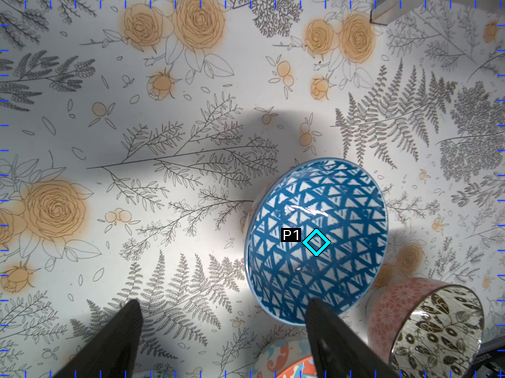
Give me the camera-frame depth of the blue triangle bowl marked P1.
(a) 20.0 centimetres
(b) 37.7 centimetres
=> a
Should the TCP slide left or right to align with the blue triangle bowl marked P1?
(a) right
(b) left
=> a
